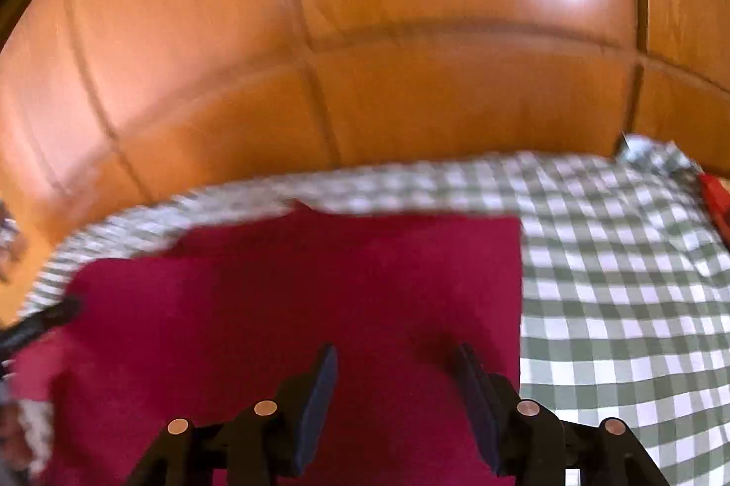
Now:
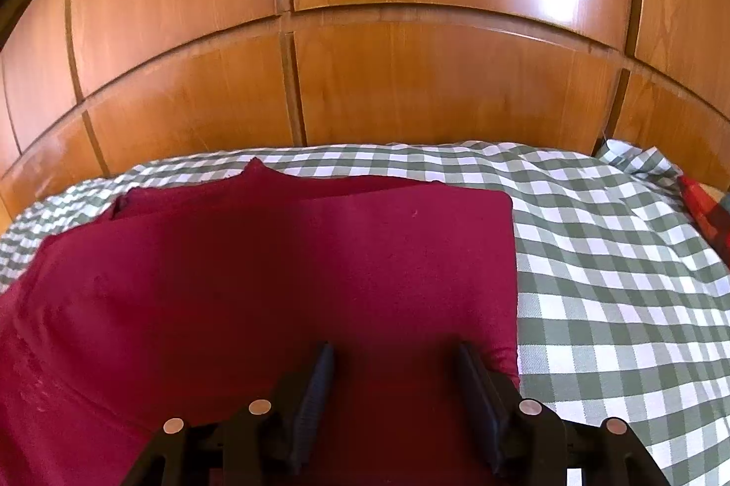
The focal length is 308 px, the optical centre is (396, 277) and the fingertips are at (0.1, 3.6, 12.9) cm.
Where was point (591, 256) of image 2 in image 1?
[601, 273]
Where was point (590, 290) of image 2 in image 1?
[595, 308]
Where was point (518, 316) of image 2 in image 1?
[522, 333]
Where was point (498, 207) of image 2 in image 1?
[509, 236]
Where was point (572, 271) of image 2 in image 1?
[580, 290]
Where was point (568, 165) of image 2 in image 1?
[586, 174]
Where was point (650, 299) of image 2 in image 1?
[655, 311]
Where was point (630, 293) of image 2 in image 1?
[636, 307]
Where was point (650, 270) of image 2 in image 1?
[659, 282]
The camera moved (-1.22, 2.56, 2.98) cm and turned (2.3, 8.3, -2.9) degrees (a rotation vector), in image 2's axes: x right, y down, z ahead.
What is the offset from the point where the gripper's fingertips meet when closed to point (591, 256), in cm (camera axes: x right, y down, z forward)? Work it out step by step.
Same point in image 1: (601, 273)
Lens distortion: too large to triangulate
Depth by eye ≈ 17.4 cm
Right of the camera ≈ 12.9 cm
Down from the camera ≈ -1.4 cm
From the fingertips = (right, down, depth) - fingertips = (12.9, -1.4, 17.4) - (0.1, 3.6, 12.9) = (12.8, -5.0, 4.5) cm
Between the fingers? no
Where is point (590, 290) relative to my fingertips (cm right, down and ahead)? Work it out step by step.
Same point in image 1: (595, 308)
Lens distortion: significant, but it mostly cancels in the depth
With the camera's turn undone = (595, 308) rotated by (-2.3, -8.3, 2.9) degrees = (536, 326)
Parallax in x = 536 - 590 = -54 px
Pixels from centre = 536 - 396 = 140 px
Depth = (focal length * move right - pixels from centre * move ahead) / parallax = (308 * (-1.22) - 140 * 2.98) / (-54) = (-375.76 - 417.2) / (-54) = -792.96 / (-54) = 14.7 cm
Right of the camera ≈ 10.8 cm
Down from the camera ≈ 0.7 cm
From the fingertips = (right, down, depth) - fingertips = (10.8, 0.7, 14.7) - (0.1, 3.6, 12.9) = (10.7, -2.9, 1.8) cm
Between the fingers? no
